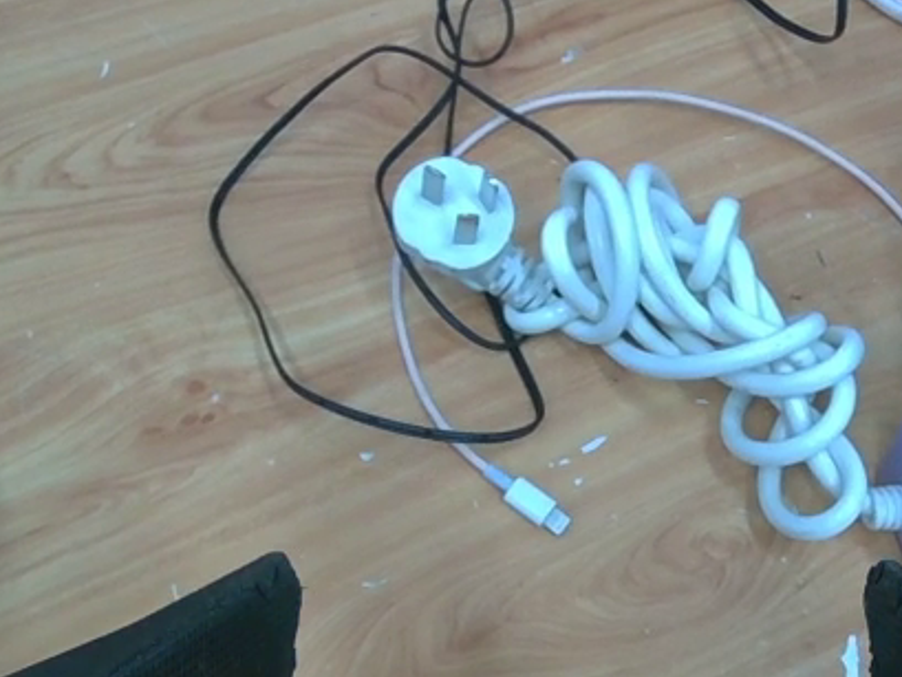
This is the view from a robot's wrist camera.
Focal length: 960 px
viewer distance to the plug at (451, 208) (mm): 272
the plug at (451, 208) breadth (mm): 37
